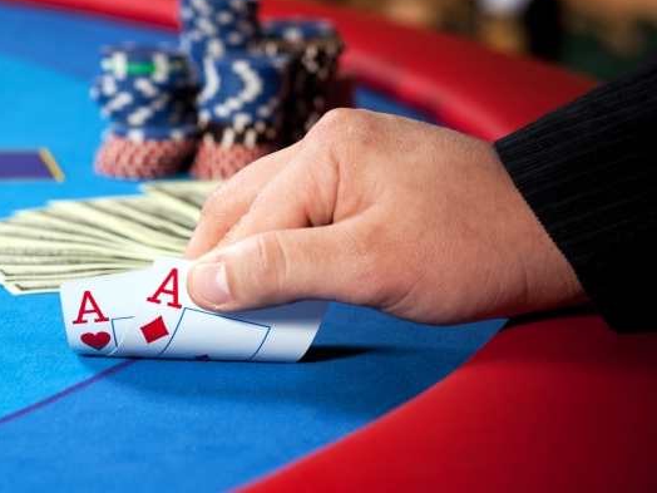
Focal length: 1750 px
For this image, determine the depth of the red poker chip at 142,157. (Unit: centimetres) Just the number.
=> 74.2
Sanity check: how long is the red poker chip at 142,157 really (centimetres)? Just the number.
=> 4.2
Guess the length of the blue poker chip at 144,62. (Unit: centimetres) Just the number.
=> 3.7
